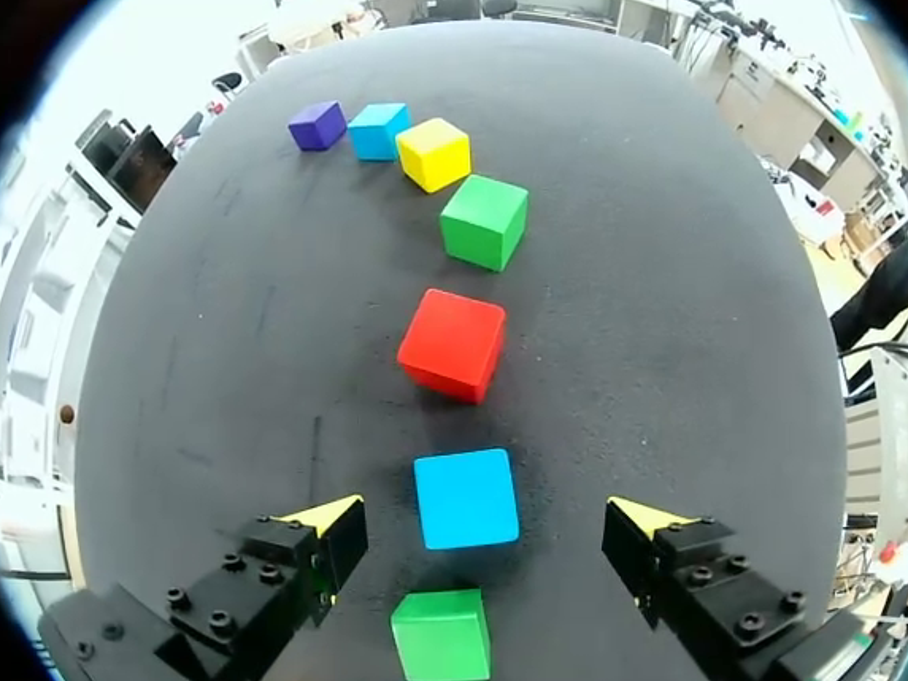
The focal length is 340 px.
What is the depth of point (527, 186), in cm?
17.0
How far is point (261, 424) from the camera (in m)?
0.137
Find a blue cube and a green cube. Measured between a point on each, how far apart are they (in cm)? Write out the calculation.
Blue cube: pixel (465, 497), depth ≈ 10.1 cm
Green cube: pixel (440, 635), depth ≈ 8.9 cm
Difference across the image ≈ 5.1 cm
Depth difference = 10.1 - 8.9 = 1.2 cm
Distance = √(difference across the image² + depth difference²) = √(5.1² + 1.2²) = 5.2 cm
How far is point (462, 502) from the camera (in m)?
0.100
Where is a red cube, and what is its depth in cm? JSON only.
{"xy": [454, 343], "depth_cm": 11.4}
